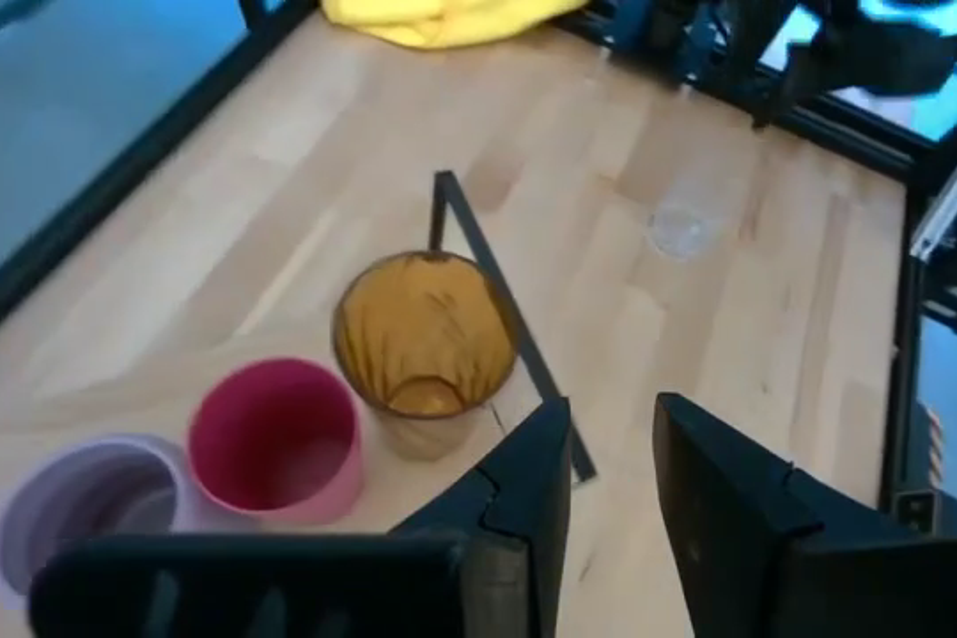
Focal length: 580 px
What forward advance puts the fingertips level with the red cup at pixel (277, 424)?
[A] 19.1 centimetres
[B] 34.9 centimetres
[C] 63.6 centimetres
[A]
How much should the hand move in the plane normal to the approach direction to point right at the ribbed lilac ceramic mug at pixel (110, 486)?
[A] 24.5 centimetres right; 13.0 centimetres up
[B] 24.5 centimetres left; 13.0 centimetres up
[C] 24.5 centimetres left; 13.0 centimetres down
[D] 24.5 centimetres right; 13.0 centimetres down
[C]
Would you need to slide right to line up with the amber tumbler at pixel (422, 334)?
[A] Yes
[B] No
[B]
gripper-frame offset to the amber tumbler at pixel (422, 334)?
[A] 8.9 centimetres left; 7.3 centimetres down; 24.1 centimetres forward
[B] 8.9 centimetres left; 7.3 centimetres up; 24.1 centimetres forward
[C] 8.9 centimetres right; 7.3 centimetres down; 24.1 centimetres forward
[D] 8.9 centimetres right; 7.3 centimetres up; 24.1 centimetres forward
[A]
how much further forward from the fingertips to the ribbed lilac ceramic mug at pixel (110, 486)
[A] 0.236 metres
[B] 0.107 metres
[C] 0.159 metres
[C]
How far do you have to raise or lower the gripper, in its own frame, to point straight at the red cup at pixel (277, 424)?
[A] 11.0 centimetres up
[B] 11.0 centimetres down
[B]
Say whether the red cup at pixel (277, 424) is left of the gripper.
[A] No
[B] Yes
[B]
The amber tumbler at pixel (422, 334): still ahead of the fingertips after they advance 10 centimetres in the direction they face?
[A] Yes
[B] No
[A]
